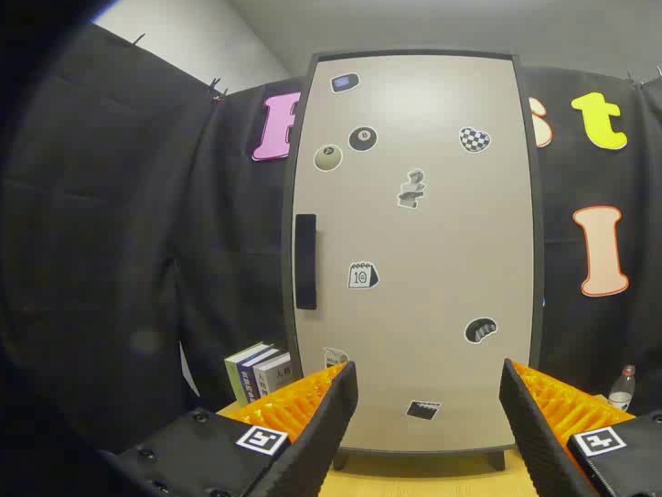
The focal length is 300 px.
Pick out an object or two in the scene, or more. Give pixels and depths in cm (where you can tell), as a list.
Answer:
- black vertical handle (305, 262): 41.3 cm
- tall beige shoe cabinet (416, 255): 39.4 cm
- small clear bottle (622, 386)

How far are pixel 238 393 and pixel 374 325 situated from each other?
0.471 meters

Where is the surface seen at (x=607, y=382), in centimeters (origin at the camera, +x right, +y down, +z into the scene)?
(80.2, 50.8, 54.2)

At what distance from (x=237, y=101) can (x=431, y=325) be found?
4.005 feet

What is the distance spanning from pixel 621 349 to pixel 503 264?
72.6 centimetres

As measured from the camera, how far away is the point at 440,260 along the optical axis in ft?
1.261

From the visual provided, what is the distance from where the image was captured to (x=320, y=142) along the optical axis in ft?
1.458

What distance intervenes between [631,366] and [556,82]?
1.058 m

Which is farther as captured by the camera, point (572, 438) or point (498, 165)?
point (498, 165)

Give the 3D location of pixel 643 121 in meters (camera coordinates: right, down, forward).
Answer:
(0.989, -0.536, 0.501)

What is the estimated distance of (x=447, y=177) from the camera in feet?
1.250

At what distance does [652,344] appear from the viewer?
473 mm

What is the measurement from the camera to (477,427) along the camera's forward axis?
0.377 metres

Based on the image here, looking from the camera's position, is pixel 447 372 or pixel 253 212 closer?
pixel 447 372

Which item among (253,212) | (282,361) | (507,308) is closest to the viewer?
(507,308)

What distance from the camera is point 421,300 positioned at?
0.393 m

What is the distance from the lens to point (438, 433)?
0.399 m

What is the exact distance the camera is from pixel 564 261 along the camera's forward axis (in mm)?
655
